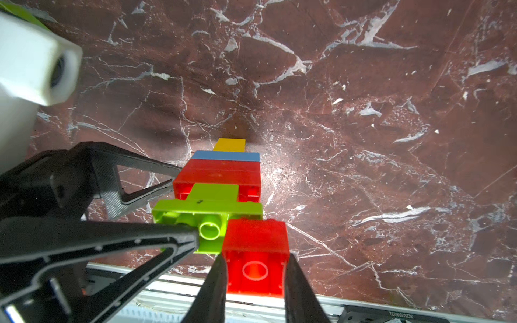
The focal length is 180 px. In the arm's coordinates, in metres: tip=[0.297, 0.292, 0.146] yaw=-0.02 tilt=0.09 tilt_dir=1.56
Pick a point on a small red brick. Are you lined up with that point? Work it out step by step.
Small red brick: at (256, 237)
Where the gripper would land: (255, 261)
Error right in the image ≈ 0.000 m
Error up in the image ≈ 0.014 m
Image right, in the arm's axes = (cos(yaw), sin(yaw)) = (cos(-0.02), sin(-0.02)) = (1.000, -0.020)
Image up, in the arm's axes = (-sin(yaw), cos(yaw)) = (0.020, 1.000)
Move = error right · image right + error up · image up = 0.000 · (1.000, -0.020) + 0.014 · (0.020, 1.000) = (0.000, 0.014) m
New position = tip + move = (0.297, 0.292) + (0.000, 0.014) = (0.297, 0.306) m
Distance to move = √(0.000² + 0.014²) = 0.014 m
Lined up (within 0.02 m)? 0.014 < 0.02, so yes
